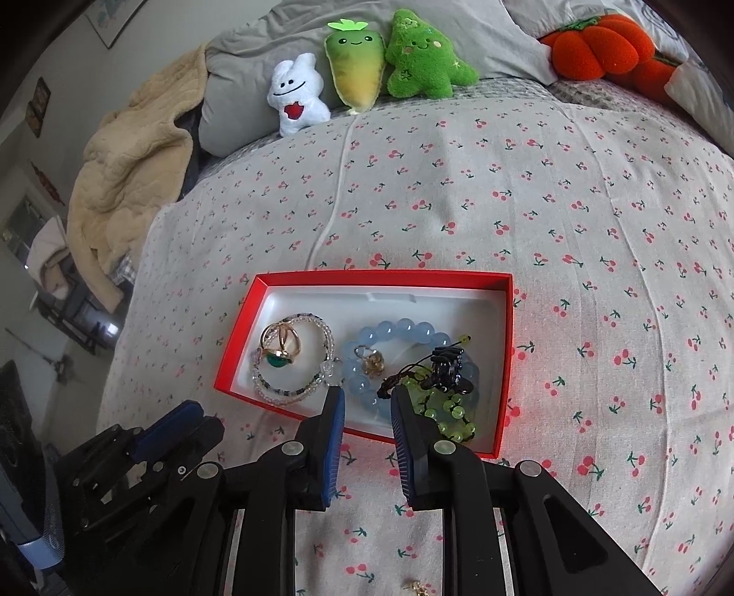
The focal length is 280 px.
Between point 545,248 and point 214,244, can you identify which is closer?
point 545,248

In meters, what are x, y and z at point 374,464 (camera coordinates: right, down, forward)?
(0.003, 0.089, 0.162)

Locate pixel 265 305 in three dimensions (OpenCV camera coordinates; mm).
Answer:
(-79, -14, 206)

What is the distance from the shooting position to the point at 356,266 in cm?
23.2

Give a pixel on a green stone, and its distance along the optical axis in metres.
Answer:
[277,360], 0.171 metres

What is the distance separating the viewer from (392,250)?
0.745ft

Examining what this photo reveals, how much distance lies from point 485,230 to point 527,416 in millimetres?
149

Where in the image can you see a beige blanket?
[123,183]

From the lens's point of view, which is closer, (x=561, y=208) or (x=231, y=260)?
(x=561, y=208)

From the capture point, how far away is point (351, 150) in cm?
30.3

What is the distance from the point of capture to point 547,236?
192 mm

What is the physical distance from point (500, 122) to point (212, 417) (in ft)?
1.252

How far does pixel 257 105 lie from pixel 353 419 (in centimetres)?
68.6

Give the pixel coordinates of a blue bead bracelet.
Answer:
(399, 332)

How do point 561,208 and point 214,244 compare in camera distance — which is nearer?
point 561,208

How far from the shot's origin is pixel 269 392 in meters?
0.174

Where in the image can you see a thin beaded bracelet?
[316, 383]

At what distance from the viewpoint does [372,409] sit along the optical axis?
0.144 meters

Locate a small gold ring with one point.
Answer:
(373, 361)

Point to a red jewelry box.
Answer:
(504, 348)

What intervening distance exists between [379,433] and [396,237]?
0.534 feet

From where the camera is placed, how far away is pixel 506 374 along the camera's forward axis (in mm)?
112

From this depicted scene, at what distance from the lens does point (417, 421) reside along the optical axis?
92 mm
